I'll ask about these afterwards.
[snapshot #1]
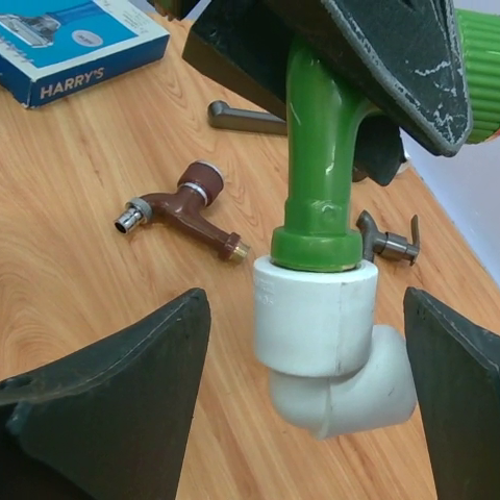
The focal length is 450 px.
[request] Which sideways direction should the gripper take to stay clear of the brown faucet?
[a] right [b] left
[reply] a
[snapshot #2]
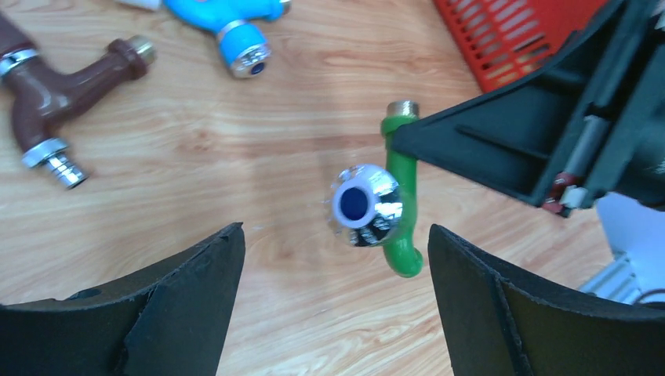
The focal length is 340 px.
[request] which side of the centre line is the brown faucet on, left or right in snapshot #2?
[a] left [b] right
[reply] a
